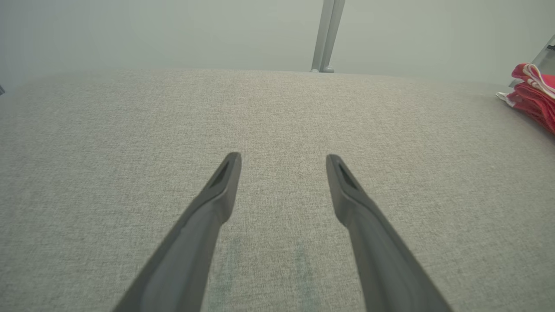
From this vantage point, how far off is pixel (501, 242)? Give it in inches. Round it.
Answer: I'd estimate 6 inches.
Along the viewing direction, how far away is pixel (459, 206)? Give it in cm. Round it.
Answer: It's 18 centimeters away.
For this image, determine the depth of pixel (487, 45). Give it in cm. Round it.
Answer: Estimated at 74 centimeters.
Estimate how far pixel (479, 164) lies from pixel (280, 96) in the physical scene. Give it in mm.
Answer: My estimate is 244 millimeters.
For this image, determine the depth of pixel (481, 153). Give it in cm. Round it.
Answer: About 24 centimeters.
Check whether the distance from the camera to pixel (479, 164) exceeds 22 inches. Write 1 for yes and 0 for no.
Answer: 0
